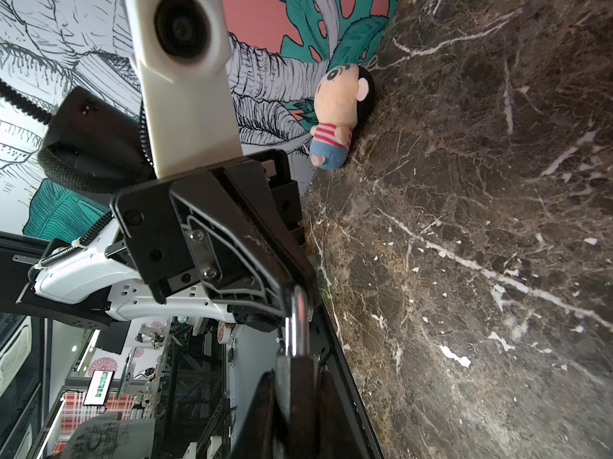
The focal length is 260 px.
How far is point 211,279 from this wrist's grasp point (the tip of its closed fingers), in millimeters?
67

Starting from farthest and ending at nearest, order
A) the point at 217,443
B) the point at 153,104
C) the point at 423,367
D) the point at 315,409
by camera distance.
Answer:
the point at 217,443 > the point at 423,367 > the point at 153,104 > the point at 315,409

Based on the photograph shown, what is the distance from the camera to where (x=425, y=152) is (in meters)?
0.353

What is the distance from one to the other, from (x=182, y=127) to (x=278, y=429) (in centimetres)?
12.2

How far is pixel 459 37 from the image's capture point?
1.169ft

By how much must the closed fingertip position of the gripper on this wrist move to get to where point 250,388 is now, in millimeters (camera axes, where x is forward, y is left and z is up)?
(539, 137, -324)

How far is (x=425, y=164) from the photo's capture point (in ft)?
1.142

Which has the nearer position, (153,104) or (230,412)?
(153,104)

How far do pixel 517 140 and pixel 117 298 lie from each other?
1.760 feet

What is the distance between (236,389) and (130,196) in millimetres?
754

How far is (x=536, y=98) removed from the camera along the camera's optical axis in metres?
0.256

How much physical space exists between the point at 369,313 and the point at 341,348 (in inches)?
2.90

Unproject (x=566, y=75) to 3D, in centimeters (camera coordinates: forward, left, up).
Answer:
(24.0, -22.4, 12.4)

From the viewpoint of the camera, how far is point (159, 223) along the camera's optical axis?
0.127 m

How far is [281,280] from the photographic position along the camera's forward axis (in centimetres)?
8.6

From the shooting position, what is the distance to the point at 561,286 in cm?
20.3

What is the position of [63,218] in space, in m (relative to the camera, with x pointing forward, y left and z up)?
(0.587, 0.584, 0.024)

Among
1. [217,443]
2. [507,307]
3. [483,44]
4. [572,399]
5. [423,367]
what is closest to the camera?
[572,399]

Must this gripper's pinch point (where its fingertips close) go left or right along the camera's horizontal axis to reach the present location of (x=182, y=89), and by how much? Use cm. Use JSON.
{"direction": "left", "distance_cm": 4.9}

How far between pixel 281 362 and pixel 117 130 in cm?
18.3

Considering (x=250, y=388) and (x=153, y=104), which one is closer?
(x=153, y=104)

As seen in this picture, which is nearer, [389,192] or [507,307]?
[507,307]

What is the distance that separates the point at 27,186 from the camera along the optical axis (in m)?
0.533

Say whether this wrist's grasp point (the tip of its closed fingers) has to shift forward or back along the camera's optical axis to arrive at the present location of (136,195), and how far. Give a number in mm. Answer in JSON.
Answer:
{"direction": "forward", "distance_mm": 24}

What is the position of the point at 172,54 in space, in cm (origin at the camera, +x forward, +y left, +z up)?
(10.3, 5.4, 6.6)

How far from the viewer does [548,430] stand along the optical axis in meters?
0.186

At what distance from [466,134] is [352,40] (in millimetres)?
390
